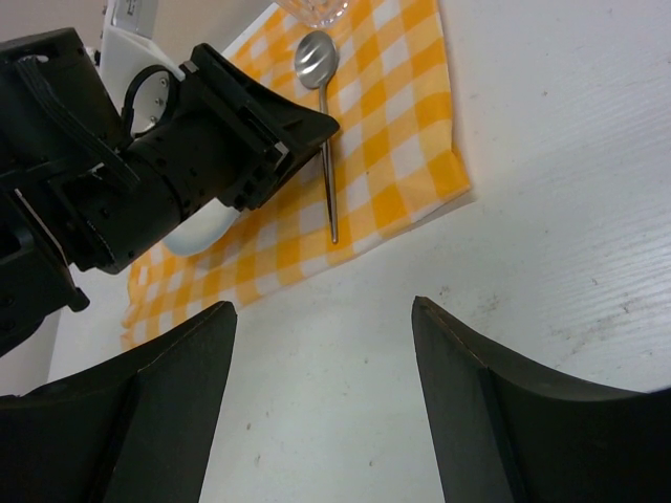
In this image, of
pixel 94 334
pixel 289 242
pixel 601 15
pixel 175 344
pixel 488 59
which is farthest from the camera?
pixel 94 334

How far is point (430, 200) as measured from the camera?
0.863 ft

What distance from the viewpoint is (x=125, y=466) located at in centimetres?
7.2

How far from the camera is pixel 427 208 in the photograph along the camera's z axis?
26.6 cm

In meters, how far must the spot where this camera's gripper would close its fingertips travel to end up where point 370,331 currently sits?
0.141

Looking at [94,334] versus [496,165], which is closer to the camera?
[496,165]

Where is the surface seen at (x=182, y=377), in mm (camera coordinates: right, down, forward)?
(-37, 30, 99)

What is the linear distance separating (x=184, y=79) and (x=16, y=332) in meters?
0.172

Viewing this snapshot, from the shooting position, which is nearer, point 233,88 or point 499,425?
point 499,425

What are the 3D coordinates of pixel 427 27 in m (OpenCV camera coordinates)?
(0.066, -0.168, 0.304)

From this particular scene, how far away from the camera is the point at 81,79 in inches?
7.52

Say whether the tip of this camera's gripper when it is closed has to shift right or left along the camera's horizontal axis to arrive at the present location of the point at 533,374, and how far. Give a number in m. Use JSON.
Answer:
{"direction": "right", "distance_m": 0.042}

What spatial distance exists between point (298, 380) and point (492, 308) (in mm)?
157

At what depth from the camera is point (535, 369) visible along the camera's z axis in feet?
0.270

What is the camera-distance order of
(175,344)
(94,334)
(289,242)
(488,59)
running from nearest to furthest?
(175,344)
(488,59)
(289,242)
(94,334)

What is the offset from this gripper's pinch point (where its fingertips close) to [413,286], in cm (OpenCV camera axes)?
(5.5, 0.2, 12.1)

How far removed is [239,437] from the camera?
1.113ft

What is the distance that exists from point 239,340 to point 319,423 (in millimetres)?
119

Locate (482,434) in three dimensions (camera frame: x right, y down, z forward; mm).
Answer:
(27, 34, 77)

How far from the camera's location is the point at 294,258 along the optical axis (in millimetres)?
340

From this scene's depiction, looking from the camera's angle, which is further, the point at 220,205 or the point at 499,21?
the point at 220,205

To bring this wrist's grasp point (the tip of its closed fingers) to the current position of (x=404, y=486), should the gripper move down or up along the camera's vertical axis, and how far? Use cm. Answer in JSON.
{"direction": "down", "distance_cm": 11.6}

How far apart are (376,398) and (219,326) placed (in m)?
0.166

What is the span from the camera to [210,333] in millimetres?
120

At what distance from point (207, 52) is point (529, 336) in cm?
26.1

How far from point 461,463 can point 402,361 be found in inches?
6.77

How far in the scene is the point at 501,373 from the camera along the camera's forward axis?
0.257 ft
